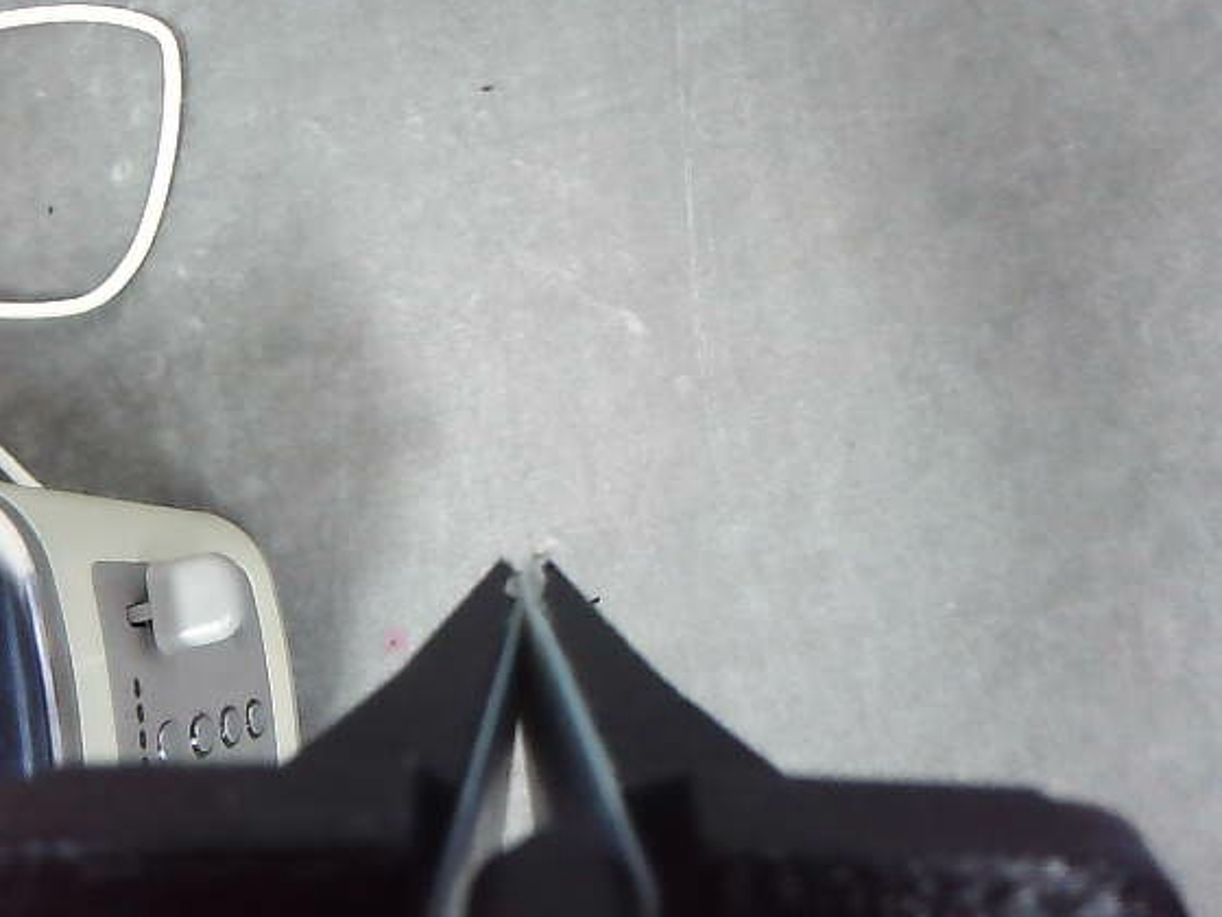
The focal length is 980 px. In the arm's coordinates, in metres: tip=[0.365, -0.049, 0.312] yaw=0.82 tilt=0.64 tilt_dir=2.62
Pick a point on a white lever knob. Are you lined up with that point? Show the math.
White lever knob: at (193, 605)
Spot straight below the gripper: (648, 623)
Error right in the picture ≈ -0.136 m
Error up in the picture ≈ 0.002 m
Picture right, in the arm's axes = (cos(yaw), sin(yaw)) = (cos(0.82), sin(0.82)) = (0.682, 0.731)
Picture up, in the arm's axes = (-sin(yaw), cos(yaw)) = (-0.731, 0.682)
Move = error right × picture right + error up × picture up = -0.136 × (0.682, 0.731) + 0.002 × (-0.731, 0.682) = (-0.094, -0.098) m
Goal = tip + move = (0.365, -0.049) + (-0.094, -0.098) = (0.271, -0.147) m
Length of the move = √((-0.094)² + (-0.098)²) = 0.136 m
Lined up (within 0.02 m)? 0.136 ≥ 0.02, so no
